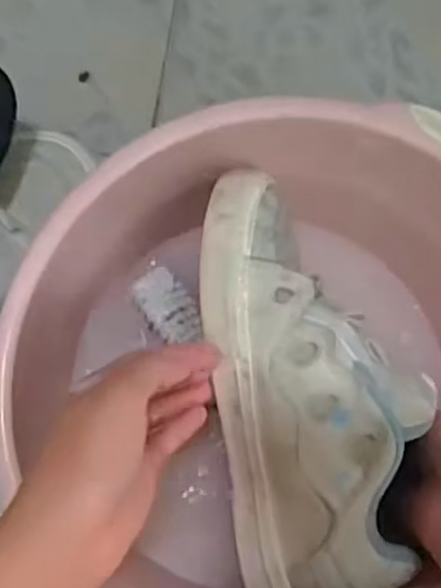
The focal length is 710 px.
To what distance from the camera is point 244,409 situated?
0.37m

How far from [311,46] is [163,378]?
12.47 inches

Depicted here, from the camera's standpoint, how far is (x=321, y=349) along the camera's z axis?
357mm

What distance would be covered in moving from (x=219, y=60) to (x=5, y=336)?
280 mm

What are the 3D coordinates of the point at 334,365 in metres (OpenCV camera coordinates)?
(0.057, 0.038, 0.355)

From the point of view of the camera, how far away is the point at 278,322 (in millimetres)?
363

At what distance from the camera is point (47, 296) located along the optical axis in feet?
1.20

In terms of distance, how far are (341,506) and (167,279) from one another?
18.6cm

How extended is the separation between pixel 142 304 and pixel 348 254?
139 millimetres

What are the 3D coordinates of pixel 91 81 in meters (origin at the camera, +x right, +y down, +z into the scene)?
(-0.087, -0.137, 0.514)

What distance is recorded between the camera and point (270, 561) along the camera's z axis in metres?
0.37

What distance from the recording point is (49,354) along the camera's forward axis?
1.269ft

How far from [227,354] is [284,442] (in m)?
0.06

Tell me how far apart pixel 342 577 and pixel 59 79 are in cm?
37.1

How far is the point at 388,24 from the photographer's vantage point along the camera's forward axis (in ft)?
1.80

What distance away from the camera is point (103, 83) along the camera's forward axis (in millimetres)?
515

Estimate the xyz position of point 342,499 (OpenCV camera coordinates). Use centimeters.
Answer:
(6.2, 10.6, 34.7)

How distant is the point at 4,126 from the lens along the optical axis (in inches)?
16.24
